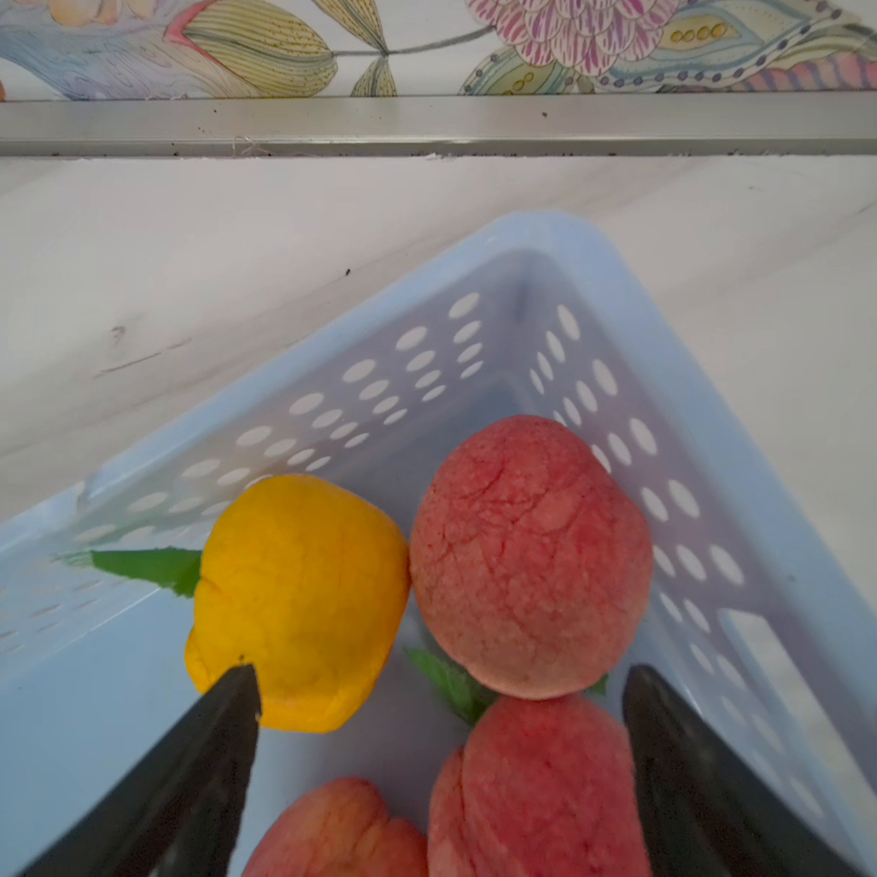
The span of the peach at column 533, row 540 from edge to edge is 5.4 cm.
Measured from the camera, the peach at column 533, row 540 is 10.7 cm away.
